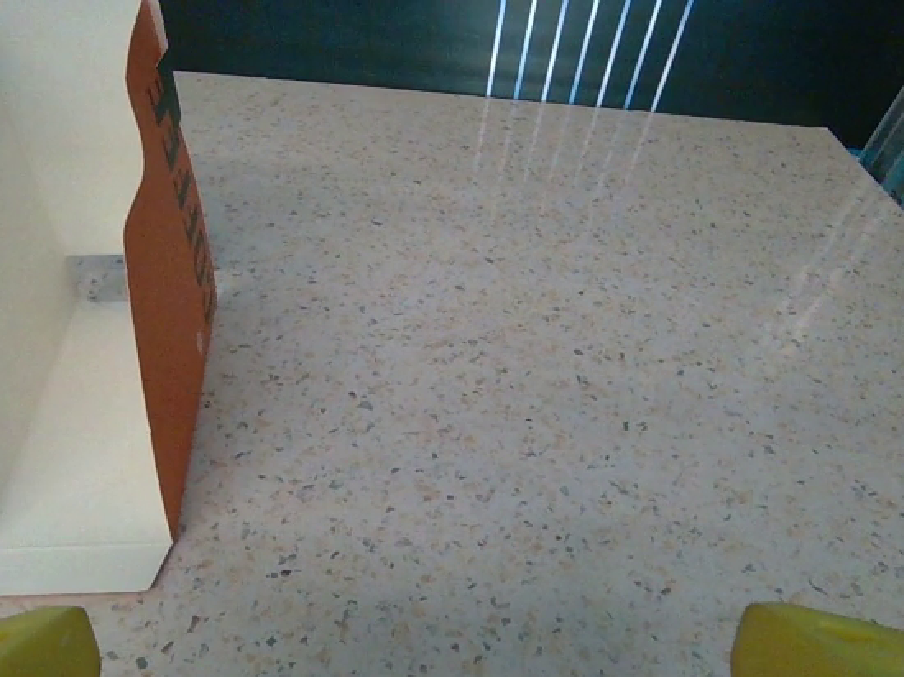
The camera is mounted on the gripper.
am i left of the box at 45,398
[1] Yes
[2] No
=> 2
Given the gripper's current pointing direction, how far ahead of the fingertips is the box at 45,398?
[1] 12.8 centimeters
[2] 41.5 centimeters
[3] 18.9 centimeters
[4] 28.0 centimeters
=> 1
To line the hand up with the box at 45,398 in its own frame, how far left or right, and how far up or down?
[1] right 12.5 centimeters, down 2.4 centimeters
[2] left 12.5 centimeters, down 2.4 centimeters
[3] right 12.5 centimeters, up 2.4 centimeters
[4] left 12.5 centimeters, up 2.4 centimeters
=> 2
